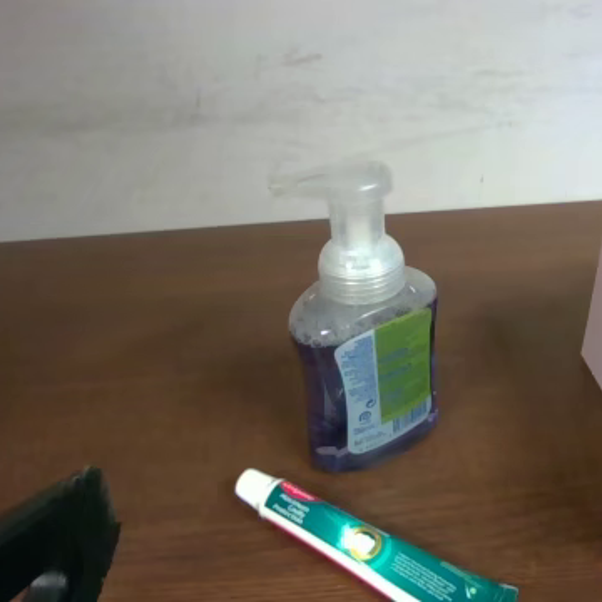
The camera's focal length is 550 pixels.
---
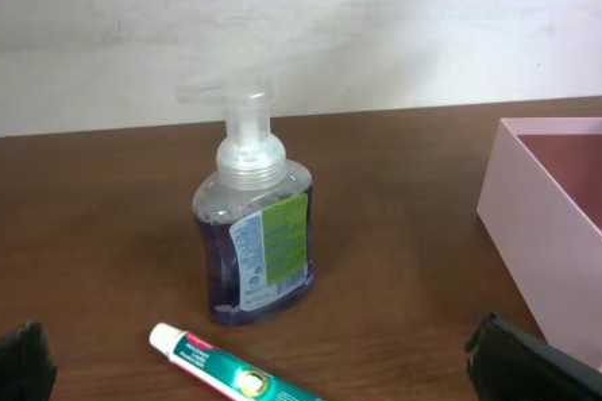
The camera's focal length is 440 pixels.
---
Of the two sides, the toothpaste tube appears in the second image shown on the left.
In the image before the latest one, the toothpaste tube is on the right.
